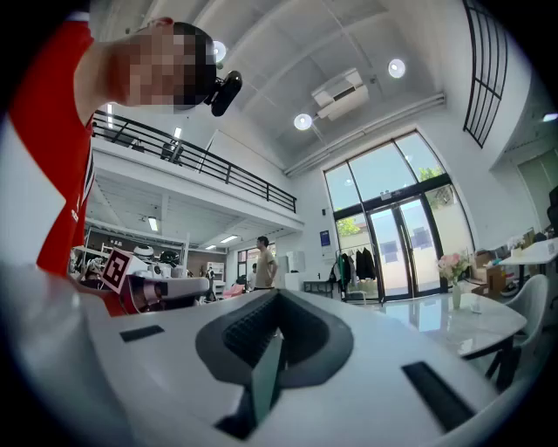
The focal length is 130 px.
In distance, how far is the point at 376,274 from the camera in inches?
107.48

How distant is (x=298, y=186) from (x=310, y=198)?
841mm

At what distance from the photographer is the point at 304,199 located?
4.516 metres

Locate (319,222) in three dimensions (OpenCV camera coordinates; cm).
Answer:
(117.0, -6.5, 393.0)

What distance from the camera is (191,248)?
5.948 m

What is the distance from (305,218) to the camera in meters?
4.321

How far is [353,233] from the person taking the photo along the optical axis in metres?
3.441

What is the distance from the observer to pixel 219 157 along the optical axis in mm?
2852

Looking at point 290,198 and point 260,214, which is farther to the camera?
point 290,198

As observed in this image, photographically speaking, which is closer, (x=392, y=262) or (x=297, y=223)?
(x=392, y=262)

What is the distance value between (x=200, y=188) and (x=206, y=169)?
2.602 ft

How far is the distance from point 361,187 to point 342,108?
2.374m

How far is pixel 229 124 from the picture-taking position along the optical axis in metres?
3.536

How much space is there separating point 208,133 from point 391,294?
276.02 inches

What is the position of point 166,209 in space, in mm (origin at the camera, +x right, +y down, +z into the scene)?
(-2834, -354, 2619)

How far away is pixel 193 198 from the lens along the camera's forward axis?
220.8cm
